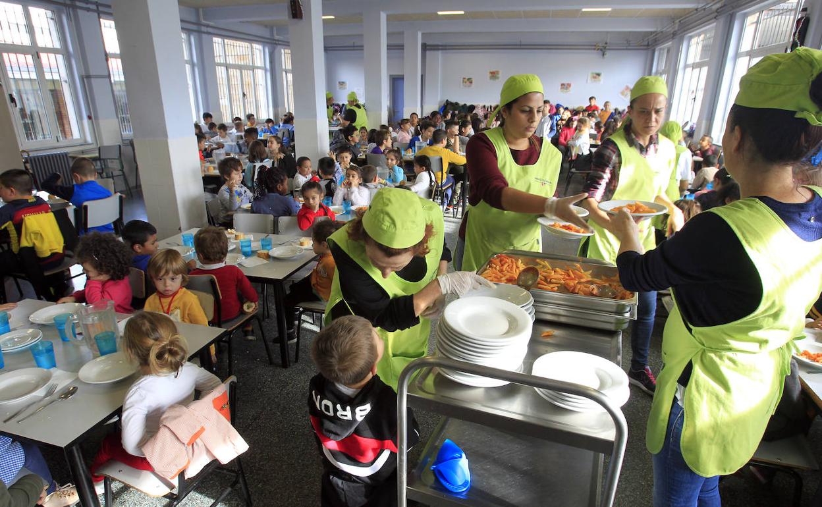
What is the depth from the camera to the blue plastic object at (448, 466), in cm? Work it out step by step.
Edge pixels: (451, 440), (451, 493)
Physical size across the line of sight ≈ 15.1 cm
Size in pixels = 493 − 440 = 53 px
Focal length ≈ 460 px
Distance = focal length × physical size / size in pixels = 460 × 15.1 / 53 = 131.1 cm
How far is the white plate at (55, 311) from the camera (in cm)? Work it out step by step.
Edge pixels: (30, 321), (82, 304)
Physical size across the line of sight ≈ 27.6 cm
Size in pixels = √((82 − 30)² + (321 − 304)²) = 55 px
Distance = focal length × physical size / size in pixels = 460 × 27.6 / 55 = 230.8 cm
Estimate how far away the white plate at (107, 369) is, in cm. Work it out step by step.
Edge pixels: (77, 378), (135, 362)
Physical size across the line of sight ≈ 24.0 cm
Size in pixels = √((135 − 77)² + (378 − 362)²) = 60 px
Distance = focal length × physical size / size in pixels = 460 × 24.0 / 60 = 184.0 cm
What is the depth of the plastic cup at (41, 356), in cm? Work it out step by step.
Edge pixels: (43, 340), (43, 368)
Physical size across the line of sight ≈ 11.8 cm
Size in pixels = 368 − 340 = 28 px
Distance = focal length × physical size / size in pixels = 460 × 11.8 / 28 = 193.9 cm
